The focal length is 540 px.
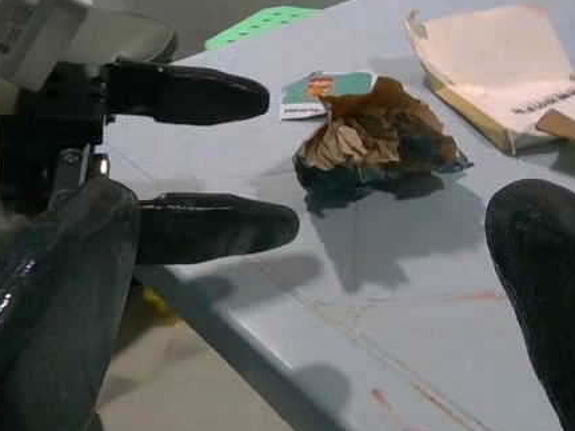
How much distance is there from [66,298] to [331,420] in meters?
0.156

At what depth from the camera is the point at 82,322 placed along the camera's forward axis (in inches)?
2.91

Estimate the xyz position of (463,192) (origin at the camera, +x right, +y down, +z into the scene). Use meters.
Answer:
(0.098, -0.013, 0.301)

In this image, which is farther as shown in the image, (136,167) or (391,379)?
(136,167)

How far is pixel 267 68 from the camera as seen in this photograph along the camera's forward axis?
46.4cm

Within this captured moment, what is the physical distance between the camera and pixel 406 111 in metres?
0.254

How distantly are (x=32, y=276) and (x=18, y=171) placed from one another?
0.451 ft

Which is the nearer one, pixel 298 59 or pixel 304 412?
pixel 304 412

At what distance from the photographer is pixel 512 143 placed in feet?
1.081

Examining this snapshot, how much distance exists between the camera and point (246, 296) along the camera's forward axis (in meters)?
0.253

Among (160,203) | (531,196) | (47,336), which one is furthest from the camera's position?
(160,203)

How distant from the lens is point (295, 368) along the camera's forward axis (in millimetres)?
221

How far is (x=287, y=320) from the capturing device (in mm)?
240

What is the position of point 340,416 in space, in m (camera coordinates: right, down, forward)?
(0.019, 0.074, 0.204)

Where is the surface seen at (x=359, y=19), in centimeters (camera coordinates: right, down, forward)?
(7.6, -20.7, 55.7)

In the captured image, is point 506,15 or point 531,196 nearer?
point 531,196

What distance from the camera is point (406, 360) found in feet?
0.721

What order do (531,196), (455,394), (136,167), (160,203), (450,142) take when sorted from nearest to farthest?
(531,196) < (160,203) < (455,394) < (450,142) < (136,167)

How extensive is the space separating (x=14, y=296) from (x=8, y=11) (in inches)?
4.74

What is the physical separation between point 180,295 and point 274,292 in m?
0.047

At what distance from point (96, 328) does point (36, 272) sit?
1.8 cm

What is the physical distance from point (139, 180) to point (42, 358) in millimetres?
281

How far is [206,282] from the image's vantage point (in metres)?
0.263
